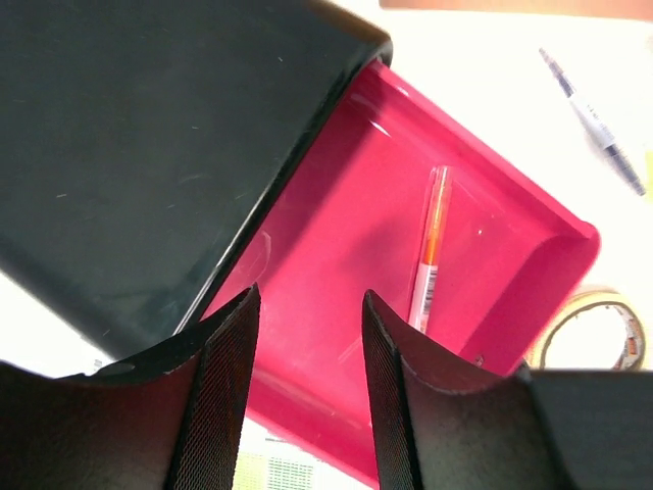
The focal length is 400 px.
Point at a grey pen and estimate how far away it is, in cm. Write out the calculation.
Pixel: (595, 127)
Edge pixels: (538, 50), (644, 193)
Apparent size = sqrt((644 - 538)^2 + (193 - 50)^2) = 178 px
True size ≈ 13.7 cm
Depth = focal length * true size / apparent size = 400 * 13.7 / 178 = 30.8 cm
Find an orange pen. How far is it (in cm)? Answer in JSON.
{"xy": [439, 206], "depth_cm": 20.8}
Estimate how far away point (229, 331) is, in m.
0.106
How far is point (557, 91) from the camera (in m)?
0.310
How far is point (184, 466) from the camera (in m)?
0.075
